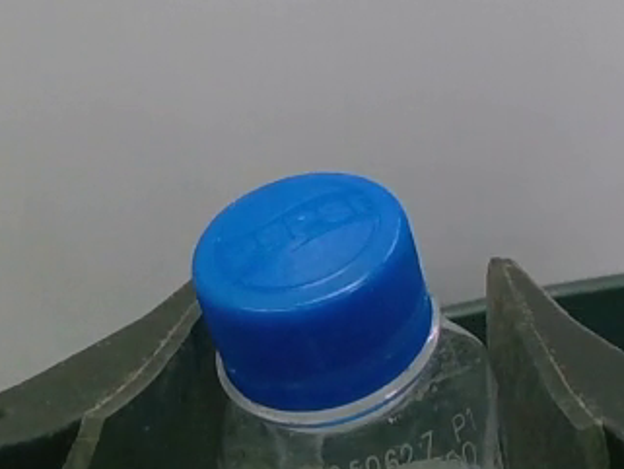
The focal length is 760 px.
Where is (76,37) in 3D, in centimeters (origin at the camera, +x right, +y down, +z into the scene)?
(-9.1, -7.7, 30.4)

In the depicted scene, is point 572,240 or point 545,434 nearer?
point 545,434

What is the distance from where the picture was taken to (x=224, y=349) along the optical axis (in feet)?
0.340

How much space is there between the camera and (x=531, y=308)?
111mm

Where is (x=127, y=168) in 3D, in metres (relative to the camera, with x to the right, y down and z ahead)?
(-0.078, -0.029, 0.336)

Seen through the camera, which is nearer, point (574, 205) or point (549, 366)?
point (549, 366)

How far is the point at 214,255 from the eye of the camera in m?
0.106

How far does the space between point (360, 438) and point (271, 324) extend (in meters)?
0.025

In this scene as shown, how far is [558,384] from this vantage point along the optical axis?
8.4 cm

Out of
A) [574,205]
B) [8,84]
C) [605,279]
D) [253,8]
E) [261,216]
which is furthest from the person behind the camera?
[574,205]

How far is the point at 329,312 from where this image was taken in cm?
9.6

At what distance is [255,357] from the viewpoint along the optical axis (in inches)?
3.94

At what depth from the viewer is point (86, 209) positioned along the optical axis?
1.102 ft

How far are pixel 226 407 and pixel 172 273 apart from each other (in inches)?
10.06

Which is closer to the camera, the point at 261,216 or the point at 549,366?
the point at 549,366

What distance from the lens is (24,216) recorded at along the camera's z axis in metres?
0.326

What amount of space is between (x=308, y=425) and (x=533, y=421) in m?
0.031

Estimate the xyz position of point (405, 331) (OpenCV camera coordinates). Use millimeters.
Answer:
(13, 13, 105)

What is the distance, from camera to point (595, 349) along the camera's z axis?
0.312ft

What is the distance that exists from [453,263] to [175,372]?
1.223ft

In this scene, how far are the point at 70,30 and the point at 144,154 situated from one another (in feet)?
0.198

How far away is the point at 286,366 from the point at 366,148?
0.976ft

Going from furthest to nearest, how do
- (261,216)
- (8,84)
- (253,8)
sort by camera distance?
1. (253,8)
2. (8,84)
3. (261,216)
